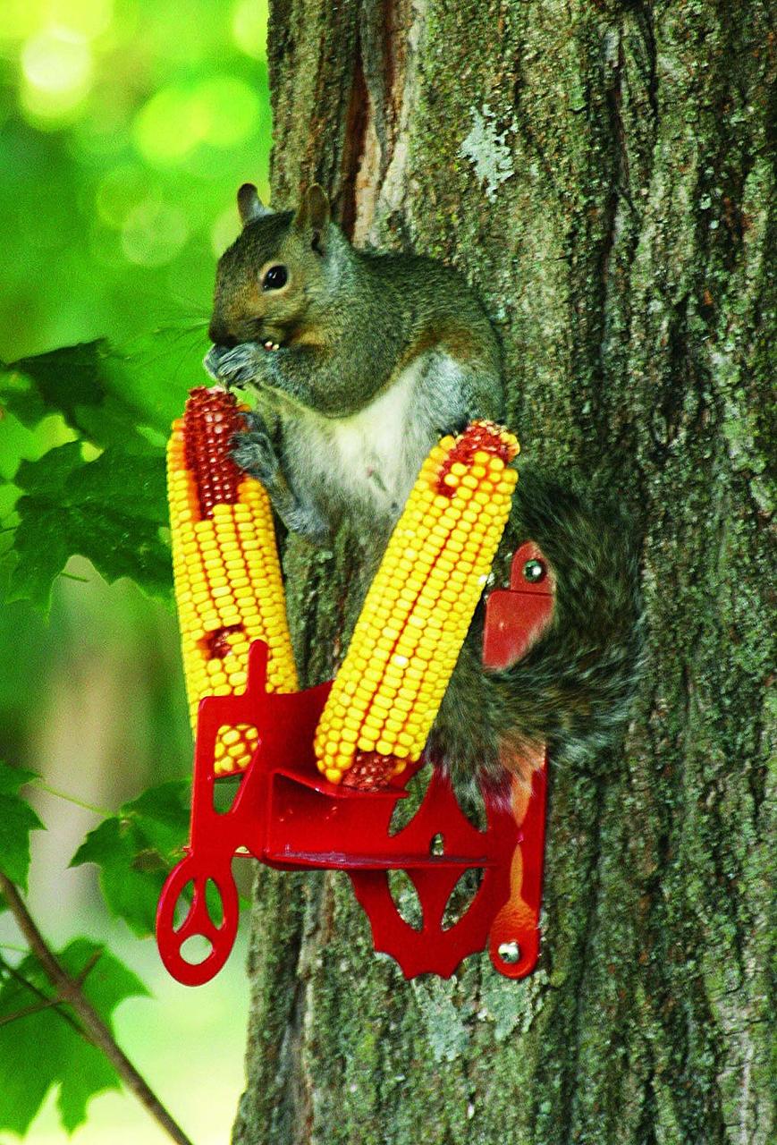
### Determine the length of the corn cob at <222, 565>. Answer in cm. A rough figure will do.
17 cm

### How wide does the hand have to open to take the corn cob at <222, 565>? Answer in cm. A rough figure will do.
5 cm

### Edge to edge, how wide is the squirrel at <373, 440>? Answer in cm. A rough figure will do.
11 cm

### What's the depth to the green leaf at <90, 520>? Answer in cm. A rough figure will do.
99 cm

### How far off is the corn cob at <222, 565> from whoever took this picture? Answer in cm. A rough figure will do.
90 cm

